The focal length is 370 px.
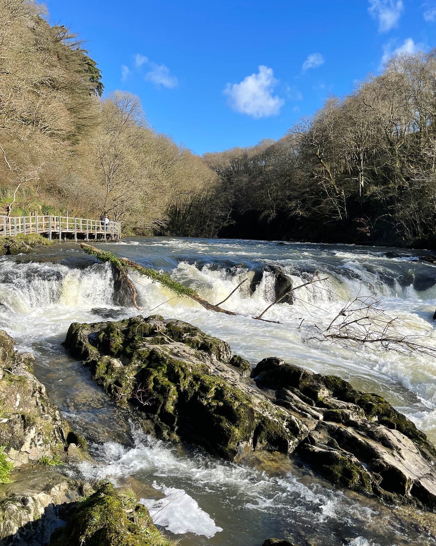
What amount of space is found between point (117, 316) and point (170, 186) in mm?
37502

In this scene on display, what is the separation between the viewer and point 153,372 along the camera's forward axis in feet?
20.3

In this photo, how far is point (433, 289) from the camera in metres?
16.4

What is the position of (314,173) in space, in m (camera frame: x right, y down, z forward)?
(9.34, -9.58, 36.16)

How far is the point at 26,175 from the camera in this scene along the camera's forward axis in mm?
21703

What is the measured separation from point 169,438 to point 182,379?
0.92 m

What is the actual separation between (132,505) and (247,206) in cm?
5091

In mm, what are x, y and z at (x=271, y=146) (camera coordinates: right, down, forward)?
(8603, -20173, 59688)

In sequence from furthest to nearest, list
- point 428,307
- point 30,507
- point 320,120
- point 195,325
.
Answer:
point 320,120 > point 428,307 > point 195,325 > point 30,507

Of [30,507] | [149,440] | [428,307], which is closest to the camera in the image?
[30,507]

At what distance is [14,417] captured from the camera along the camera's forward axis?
4227 mm

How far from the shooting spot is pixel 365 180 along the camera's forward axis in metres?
33.2

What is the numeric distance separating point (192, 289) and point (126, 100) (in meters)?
36.3

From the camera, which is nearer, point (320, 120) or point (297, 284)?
point (297, 284)

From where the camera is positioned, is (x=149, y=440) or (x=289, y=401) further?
(x=289, y=401)

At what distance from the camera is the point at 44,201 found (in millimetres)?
27500

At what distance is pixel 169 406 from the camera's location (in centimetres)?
565

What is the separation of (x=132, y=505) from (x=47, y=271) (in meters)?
11.1

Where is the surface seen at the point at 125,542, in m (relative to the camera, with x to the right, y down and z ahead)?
(-0.63, 1.82, 2.54)

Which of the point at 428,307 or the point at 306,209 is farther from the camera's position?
the point at 306,209

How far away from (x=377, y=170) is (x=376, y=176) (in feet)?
3.95

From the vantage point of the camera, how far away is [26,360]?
6605 mm

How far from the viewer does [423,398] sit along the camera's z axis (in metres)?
7.57
